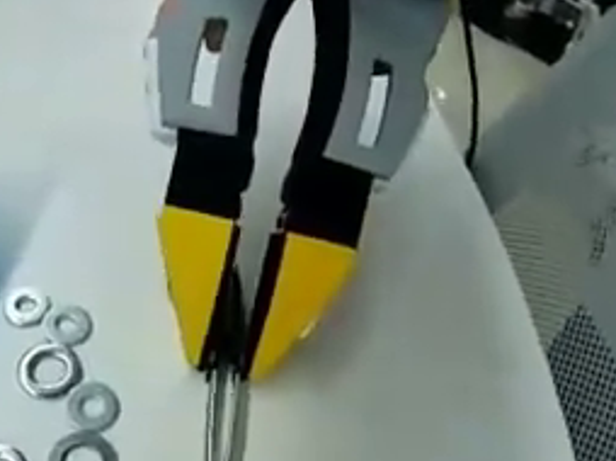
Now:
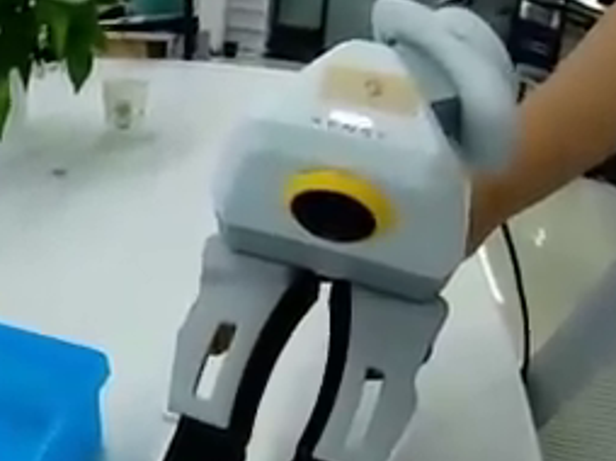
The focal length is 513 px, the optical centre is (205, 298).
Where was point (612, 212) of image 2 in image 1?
[521, 74]
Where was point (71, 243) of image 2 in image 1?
out of view
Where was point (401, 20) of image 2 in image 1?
moved
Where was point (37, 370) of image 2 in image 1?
out of view
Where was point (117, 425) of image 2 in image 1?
out of view
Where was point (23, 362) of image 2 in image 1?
out of view
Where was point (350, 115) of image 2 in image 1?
moved
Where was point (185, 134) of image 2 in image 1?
out of view
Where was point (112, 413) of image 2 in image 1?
out of view
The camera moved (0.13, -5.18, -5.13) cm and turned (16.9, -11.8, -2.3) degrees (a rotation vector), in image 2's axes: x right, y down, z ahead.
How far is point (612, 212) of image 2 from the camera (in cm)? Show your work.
Same point in image 1: (521, 74)
Lens distortion: too large to triangulate
Depth by eye: about 327.9 cm
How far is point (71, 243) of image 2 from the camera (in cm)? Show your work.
Same point in image 1: out of view, so can't triangulate
Depth by eye: about 43.8 cm
